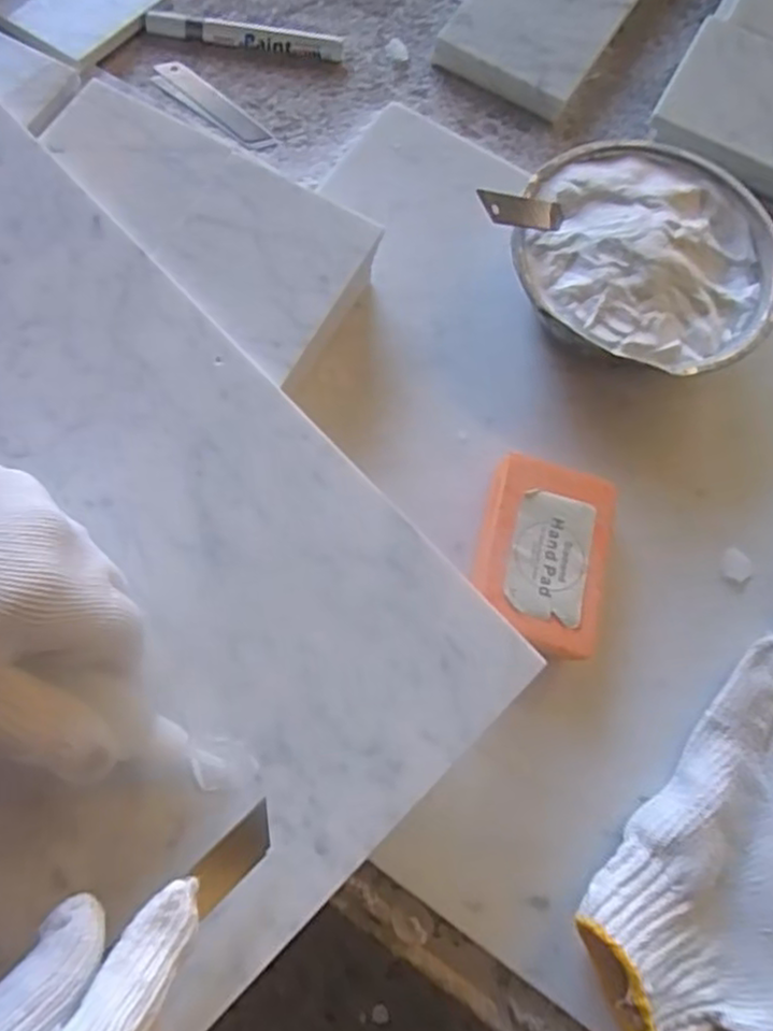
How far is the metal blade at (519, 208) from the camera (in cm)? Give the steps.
Opposite edges: (480, 204), (562, 215)
Actual span across the view ≈ 4.5 cm
Span in pixels = √((562 − 480)² + (215 − 204)²) = 83 px
Focal length ≈ 690 px
Depth = focal length × actual span / span in pixels = 690 × 4.5 / 83 = 37.4 cm
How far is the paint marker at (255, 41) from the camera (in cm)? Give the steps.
Opposite edges: (144, 21), (344, 52)
Actual span across the view ≈ 14.5 cm
Span in pixels = √((344 − 144)² + (52 − 21)²) = 202 px
Depth = focal length × actual span / span in pixels = 690 × 14.5 / 202 = 49.5 cm
